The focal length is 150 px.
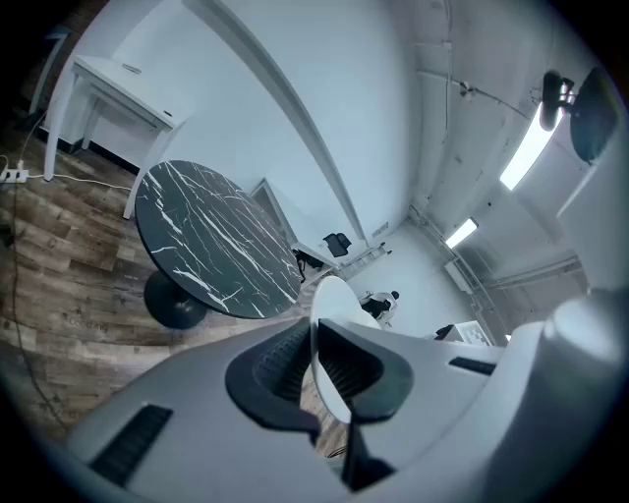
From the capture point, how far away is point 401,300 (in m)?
3.981

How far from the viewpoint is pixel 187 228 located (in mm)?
339

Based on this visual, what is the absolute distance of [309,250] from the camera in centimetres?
126.2

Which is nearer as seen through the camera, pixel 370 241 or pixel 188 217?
pixel 188 217

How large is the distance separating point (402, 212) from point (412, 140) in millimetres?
2433

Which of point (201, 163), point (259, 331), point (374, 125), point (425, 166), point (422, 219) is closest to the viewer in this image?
point (259, 331)

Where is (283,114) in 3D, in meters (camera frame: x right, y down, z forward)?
(-0.276, -1.226, 1.062)

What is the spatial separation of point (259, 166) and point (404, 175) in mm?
2726

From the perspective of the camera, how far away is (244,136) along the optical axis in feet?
3.490

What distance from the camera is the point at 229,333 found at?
2.977 ft

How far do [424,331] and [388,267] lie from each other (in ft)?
7.364

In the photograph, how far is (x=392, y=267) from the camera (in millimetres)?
4397

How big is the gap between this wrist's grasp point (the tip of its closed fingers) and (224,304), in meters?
0.314

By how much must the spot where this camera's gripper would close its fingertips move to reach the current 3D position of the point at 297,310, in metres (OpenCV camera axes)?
(-0.217, 0.737, 1.676)

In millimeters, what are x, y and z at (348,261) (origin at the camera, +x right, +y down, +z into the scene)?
(1186, 453, 4995)

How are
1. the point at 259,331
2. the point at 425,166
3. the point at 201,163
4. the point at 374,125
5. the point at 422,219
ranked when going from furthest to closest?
the point at 422,219, the point at 425,166, the point at 374,125, the point at 201,163, the point at 259,331

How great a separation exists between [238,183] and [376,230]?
3687mm

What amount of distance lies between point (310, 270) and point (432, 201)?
350.0 centimetres

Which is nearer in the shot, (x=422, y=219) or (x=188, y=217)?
(x=188, y=217)

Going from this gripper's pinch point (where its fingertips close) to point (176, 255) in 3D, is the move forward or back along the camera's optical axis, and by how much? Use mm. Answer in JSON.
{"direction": "forward", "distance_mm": 160}

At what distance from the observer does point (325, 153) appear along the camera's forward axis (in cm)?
159.7

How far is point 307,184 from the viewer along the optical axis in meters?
1.890

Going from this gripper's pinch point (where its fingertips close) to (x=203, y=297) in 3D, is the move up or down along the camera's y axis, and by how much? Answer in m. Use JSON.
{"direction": "down", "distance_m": 0.055}

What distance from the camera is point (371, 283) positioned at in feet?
14.730

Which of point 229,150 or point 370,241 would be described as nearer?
point 229,150

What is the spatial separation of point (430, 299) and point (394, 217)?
2705 millimetres

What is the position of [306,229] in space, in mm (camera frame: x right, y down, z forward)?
(-82, -205, 1559)
